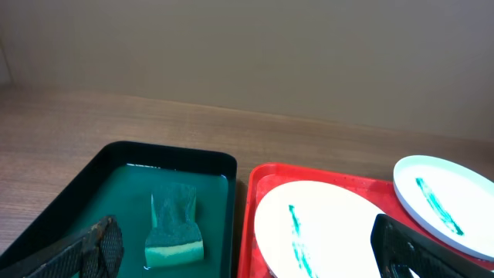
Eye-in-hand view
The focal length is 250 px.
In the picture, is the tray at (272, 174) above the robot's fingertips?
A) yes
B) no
A
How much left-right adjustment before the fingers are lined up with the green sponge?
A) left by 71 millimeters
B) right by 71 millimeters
A
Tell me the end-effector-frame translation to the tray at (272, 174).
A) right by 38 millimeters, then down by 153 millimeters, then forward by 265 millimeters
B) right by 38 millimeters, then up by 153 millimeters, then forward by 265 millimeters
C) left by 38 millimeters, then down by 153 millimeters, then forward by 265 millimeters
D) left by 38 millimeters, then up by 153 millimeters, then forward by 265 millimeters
A
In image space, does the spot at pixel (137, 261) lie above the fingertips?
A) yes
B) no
B
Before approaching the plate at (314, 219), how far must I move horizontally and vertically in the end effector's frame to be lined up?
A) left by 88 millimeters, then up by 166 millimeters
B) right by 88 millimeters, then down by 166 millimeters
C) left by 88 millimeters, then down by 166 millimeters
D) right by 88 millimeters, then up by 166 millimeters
B
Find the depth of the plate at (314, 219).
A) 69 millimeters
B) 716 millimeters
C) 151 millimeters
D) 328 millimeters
D
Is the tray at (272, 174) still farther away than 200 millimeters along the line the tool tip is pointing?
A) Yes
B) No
A
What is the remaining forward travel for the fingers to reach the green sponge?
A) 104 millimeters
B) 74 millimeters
A
